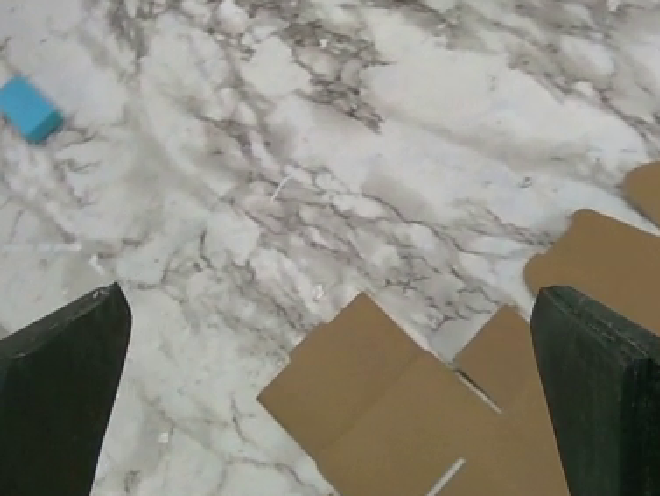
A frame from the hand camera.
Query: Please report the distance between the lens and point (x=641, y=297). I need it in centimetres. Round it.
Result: 38
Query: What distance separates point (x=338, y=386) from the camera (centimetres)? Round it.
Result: 39
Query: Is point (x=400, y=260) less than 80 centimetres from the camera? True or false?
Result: True
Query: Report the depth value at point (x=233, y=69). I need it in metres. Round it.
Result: 0.51
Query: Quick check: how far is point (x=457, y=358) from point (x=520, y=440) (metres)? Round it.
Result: 0.05
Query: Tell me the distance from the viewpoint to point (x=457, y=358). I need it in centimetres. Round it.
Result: 38
